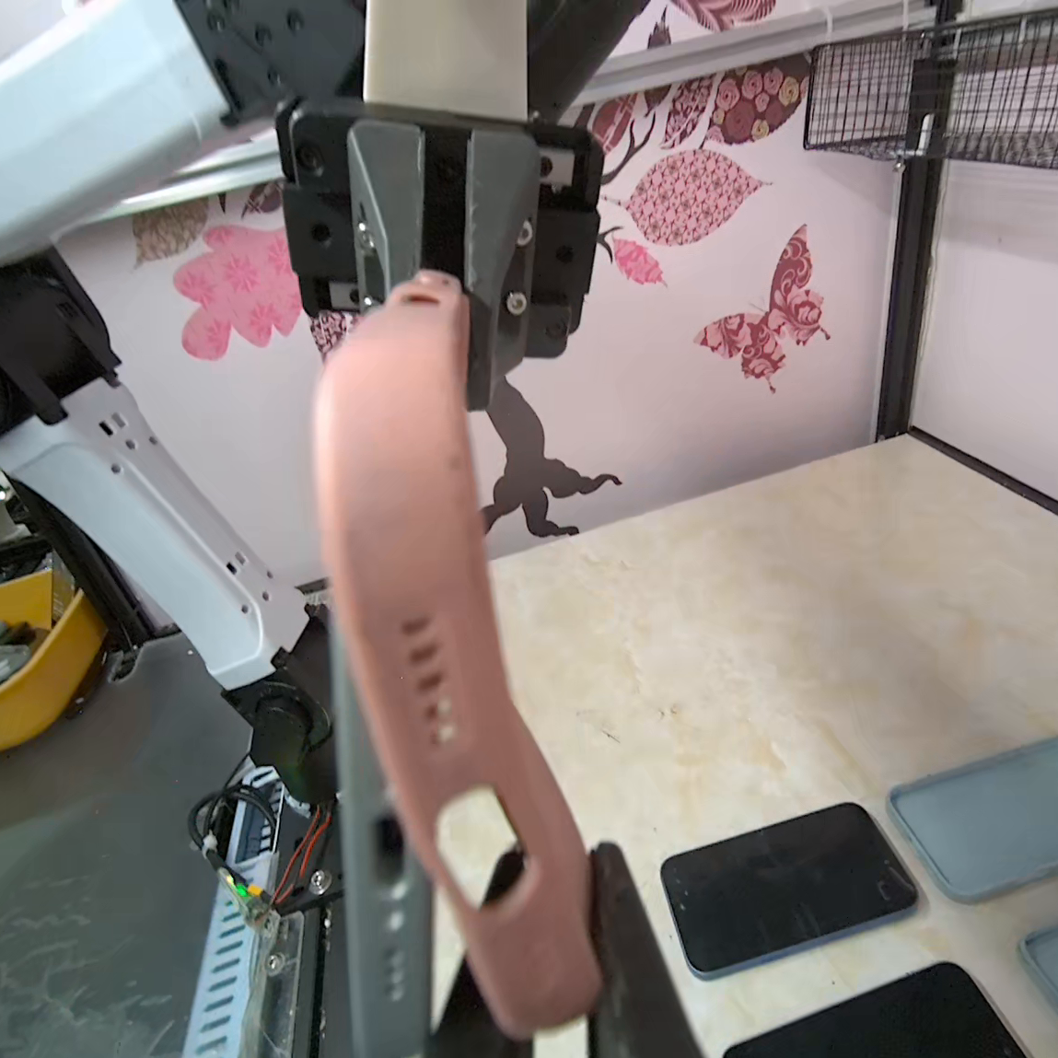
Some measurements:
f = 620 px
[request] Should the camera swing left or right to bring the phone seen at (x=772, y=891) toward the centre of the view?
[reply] right
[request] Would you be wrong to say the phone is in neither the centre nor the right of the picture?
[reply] yes
